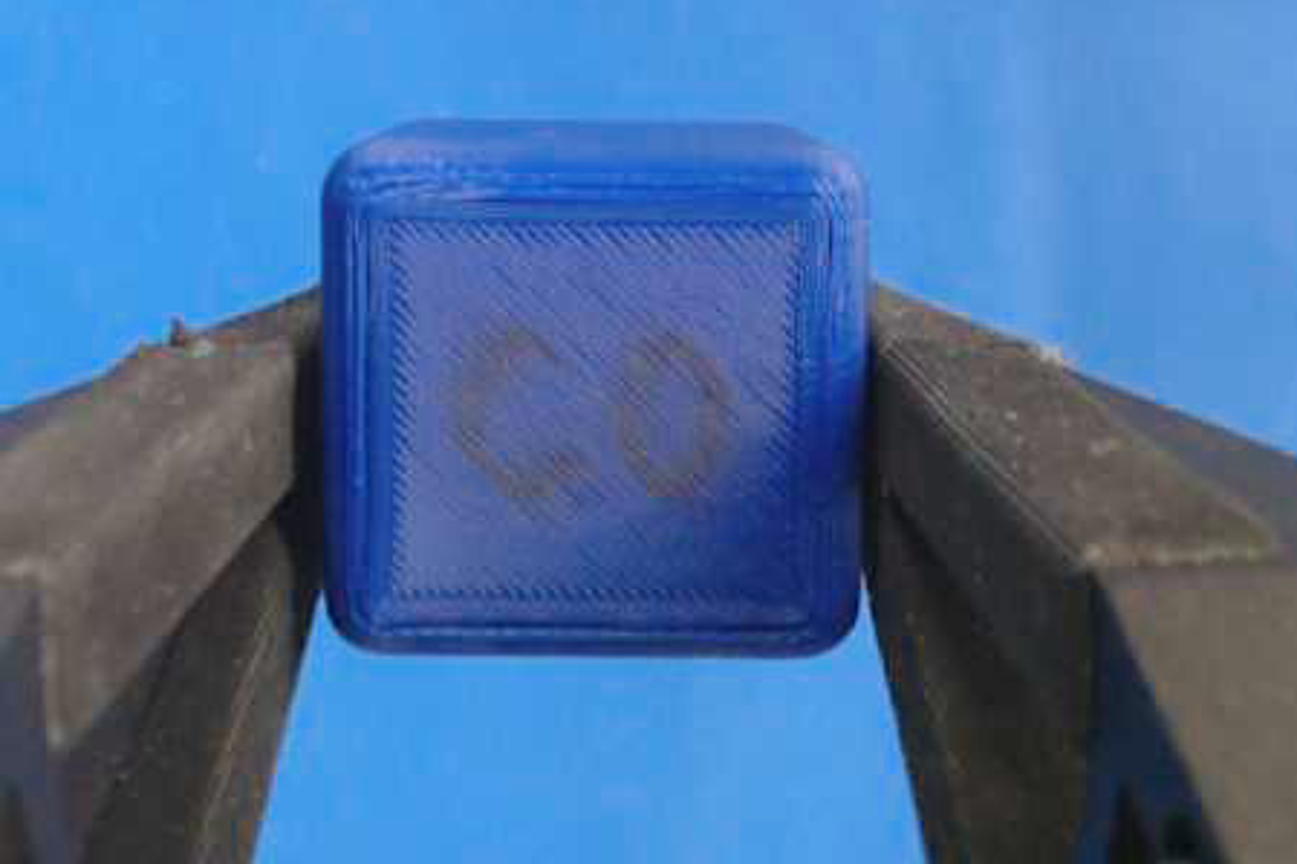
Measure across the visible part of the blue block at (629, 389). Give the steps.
Real span ≈ 4.1 cm
Opposite edges: (326, 387), (863, 391)
Span in the image = sqrt((863 - 326)^2 + (391 - 387)^2) = 537 px
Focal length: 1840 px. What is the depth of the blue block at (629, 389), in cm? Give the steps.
Depth = focal length * real span / span in the image = 1840 * 4.1 / 537 = 14.0 cm
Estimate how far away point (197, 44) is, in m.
0.351
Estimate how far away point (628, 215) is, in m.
0.137
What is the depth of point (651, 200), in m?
0.137
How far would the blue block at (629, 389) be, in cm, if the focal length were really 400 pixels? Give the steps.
Depth = focal length * real span / span in the image = 400 * 4.1 / 537 = 3.1 cm
